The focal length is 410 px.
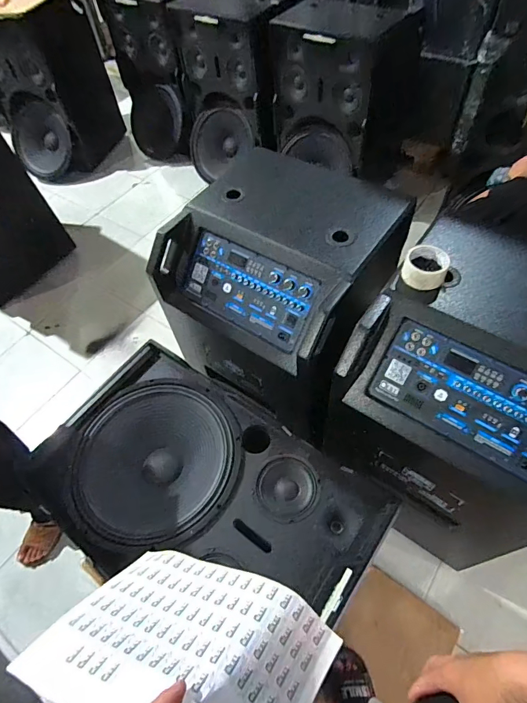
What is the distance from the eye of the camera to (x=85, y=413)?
45.32 inches

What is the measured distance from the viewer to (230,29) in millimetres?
1918

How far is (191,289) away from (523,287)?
79.6cm

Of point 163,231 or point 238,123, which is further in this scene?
point 238,123

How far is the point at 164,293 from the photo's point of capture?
1144 millimetres

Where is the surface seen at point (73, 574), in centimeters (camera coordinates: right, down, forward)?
(-64.5, 75.8, 138.4)

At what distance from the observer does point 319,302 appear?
0.943 m

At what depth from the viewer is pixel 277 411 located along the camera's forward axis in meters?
1.142

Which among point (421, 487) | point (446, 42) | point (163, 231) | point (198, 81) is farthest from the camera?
point (198, 81)

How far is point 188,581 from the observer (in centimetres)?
43.4

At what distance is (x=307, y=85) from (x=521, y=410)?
5.786 ft

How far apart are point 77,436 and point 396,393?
0.845 m

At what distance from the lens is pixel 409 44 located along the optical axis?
2029 millimetres

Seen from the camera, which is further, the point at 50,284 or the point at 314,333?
the point at 50,284

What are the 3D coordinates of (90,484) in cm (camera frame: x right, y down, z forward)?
(-45.8, 35.1, 107.3)

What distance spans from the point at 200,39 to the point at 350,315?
5.905 feet

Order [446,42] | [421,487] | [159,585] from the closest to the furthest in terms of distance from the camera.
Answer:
[159,585] < [421,487] < [446,42]

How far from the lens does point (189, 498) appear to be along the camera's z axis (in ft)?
3.305

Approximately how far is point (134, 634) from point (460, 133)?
2522 millimetres

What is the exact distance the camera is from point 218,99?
7.321ft

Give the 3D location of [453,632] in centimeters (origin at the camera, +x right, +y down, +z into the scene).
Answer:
(55.7, 82.3, 119.1)

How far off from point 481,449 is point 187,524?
0.667 m

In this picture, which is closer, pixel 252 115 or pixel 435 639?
pixel 435 639
